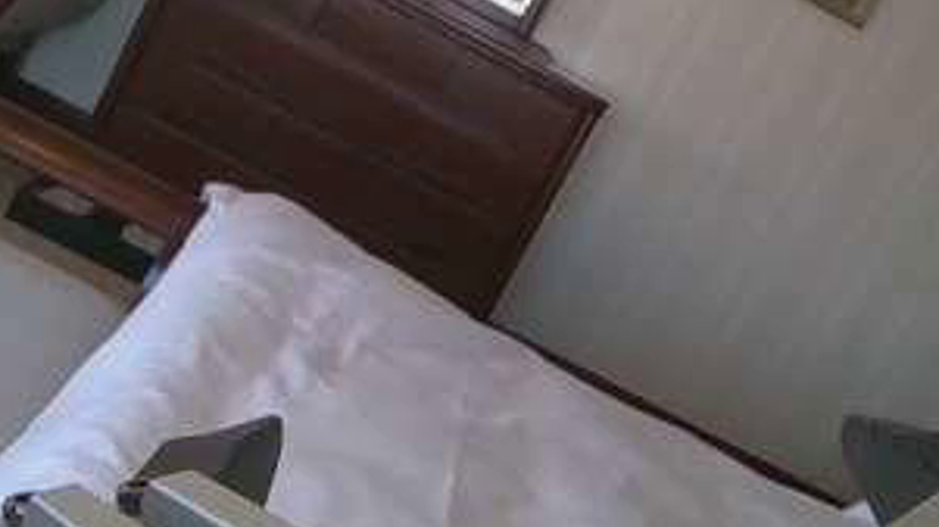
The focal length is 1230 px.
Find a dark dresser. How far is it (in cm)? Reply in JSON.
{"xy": [288, 67], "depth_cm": 309.2}
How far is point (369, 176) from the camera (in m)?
3.143
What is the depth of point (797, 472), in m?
3.793
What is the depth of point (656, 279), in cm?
368.9
